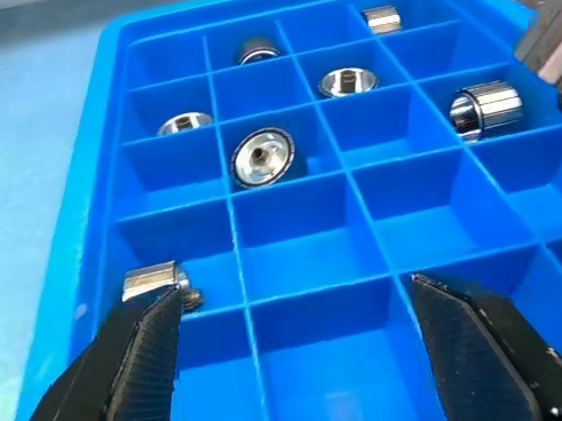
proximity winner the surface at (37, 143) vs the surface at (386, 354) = surface at (386, 354)
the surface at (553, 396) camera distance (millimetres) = 64
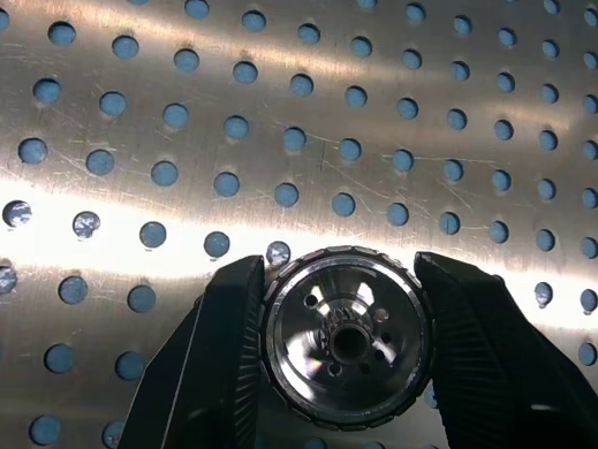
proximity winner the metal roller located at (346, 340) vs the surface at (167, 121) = metal roller located at (346, 340)
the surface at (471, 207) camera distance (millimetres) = 147
